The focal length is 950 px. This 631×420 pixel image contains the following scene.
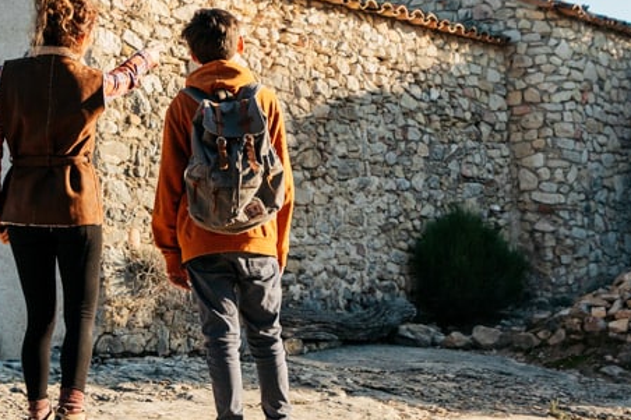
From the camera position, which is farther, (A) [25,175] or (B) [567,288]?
(B) [567,288]

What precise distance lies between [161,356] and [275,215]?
13.4 feet

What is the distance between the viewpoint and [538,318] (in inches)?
372

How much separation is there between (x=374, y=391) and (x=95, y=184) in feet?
11.5

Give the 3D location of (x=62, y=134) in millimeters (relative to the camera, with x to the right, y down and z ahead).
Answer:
(-972, -288, 3576)

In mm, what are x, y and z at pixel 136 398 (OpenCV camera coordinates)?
(-1076, 1132, 5712)

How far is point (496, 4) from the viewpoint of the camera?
11.7 metres

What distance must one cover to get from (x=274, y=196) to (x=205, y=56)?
0.60 meters

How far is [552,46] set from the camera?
11503 millimetres

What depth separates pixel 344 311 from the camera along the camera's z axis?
9.10m

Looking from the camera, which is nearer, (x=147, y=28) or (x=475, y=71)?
(x=147, y=28)

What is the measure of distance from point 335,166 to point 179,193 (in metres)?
5.65

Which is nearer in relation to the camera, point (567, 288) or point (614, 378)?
point (614, 378)

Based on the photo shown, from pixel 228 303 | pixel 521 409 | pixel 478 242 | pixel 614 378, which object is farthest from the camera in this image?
pixel 478 242

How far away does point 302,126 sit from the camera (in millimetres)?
8903

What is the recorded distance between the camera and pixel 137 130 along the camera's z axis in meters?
7.37

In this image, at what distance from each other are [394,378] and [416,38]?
4370 millimetres

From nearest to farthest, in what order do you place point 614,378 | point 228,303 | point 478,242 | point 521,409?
1. point 228,303
2. point 521,409
3. point 614,378
4. point 478,242

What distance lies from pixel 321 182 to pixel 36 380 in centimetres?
559

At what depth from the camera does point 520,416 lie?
20.8 feet

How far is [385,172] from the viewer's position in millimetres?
9755

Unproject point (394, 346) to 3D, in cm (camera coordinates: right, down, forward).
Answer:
(69, 123, 894)

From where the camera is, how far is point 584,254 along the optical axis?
11.6 m
